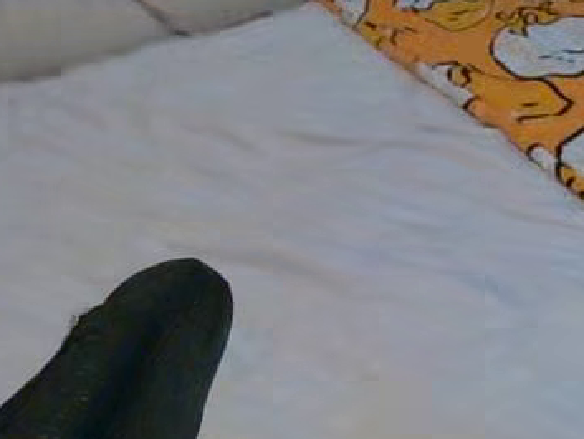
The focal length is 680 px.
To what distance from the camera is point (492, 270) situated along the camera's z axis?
1.465ft

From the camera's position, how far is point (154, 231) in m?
0.59

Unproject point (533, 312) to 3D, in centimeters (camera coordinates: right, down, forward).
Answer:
(14.9, 5.8, 40.2)

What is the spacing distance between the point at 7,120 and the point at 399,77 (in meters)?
0.49

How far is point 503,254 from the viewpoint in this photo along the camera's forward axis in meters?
0.46

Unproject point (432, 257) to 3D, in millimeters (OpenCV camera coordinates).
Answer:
(100, 28, 474)

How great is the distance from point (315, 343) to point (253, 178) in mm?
248

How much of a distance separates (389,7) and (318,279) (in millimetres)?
611

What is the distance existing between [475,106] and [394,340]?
1.091 feet

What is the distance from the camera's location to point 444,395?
365mm

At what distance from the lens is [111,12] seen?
1081 mm

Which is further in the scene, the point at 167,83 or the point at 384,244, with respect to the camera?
the point at 167,83

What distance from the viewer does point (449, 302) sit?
42.8 centimetres

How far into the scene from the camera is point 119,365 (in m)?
0.07

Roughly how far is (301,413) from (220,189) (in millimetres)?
296

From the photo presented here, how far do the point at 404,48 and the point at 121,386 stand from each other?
814 millimetres

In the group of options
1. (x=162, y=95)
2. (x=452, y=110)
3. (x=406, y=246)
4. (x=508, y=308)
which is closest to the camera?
(x=508, y=308)

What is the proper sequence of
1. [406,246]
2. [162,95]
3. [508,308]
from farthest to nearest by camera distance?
[162,95] → [406,246] → [508,308]

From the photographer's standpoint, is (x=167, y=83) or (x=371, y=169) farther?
(x=167, y=83)

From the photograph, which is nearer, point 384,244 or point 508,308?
point 508,308

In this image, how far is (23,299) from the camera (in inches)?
21.46

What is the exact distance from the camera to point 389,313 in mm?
432

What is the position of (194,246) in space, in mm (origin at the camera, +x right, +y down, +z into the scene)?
(-76, 22, 559)
